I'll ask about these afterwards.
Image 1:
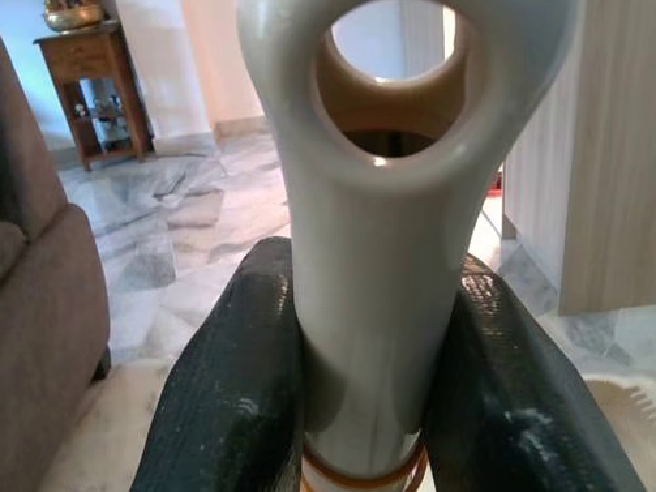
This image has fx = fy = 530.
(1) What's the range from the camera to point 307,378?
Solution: 2.9 in.
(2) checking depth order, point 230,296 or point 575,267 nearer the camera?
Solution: Point 230,296 is the nearer one.
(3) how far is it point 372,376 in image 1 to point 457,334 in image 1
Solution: 0.5 in or so.
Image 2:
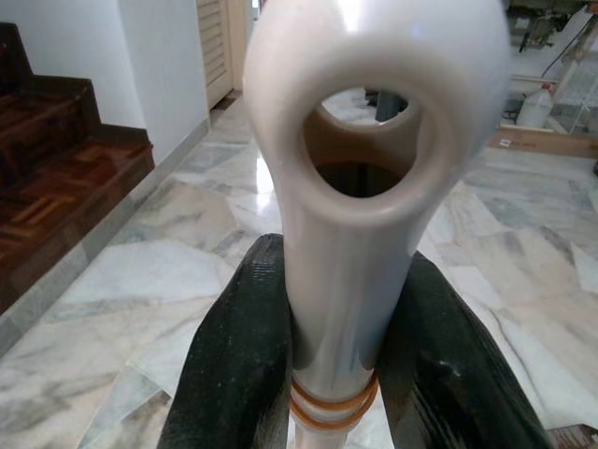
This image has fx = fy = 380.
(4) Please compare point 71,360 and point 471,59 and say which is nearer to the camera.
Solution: Pretty sure it's point 471,59.
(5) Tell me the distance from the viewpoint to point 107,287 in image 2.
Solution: 41.1 in from the camera.
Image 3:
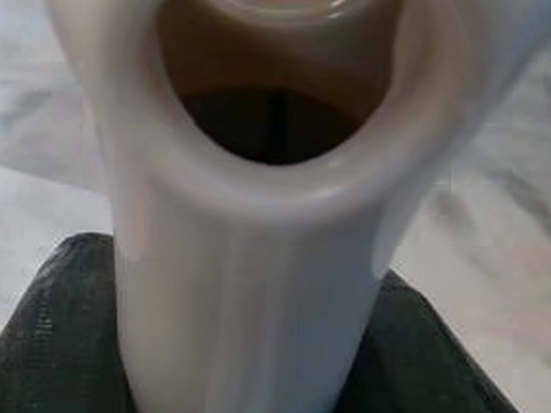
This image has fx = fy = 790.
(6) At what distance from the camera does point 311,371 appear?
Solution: 2.6 in or so.
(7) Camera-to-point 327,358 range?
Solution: Approximately 2.6 in.
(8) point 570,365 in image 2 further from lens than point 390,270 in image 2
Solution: yep
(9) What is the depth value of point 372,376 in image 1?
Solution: I'd estimate 2.7 in.
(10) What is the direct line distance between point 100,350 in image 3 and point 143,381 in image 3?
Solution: I'd say 0.2 in.
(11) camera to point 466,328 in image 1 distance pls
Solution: It's 2.8 in away.
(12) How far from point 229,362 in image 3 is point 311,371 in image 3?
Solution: ~0.3 in
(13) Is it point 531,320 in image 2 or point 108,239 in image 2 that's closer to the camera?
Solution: I'd say point 531,320 in image 2.
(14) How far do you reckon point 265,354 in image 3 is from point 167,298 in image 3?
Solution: That's roughly 0.4 in.
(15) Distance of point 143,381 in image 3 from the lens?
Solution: Estimated at 2.7 in.
